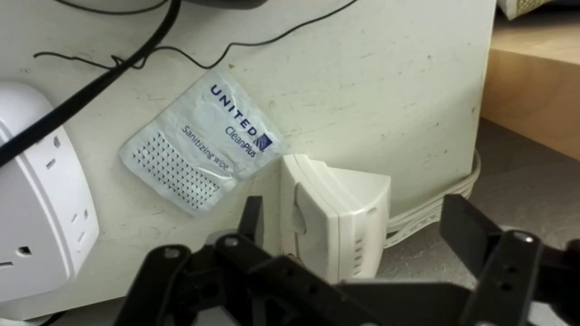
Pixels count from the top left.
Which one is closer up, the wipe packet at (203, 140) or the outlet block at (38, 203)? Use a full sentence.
Between the wipe packet at (203, 140) and the outlet block at (38, 203), the one that comes first in depth is the outlet block.
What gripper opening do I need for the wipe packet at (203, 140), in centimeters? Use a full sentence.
From the image, the width of the wipe packet at (203, 140) is estimated at 7.7 centimeters.
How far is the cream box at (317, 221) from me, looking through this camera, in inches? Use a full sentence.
The camera is separated from the cream box at (317, 221) by 7.2 inches.
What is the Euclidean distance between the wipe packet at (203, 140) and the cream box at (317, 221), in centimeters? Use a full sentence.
The actual distance between the wipe packet at (203, 140) and the cream box at (317, 221) is close to 7.8 centimeters.
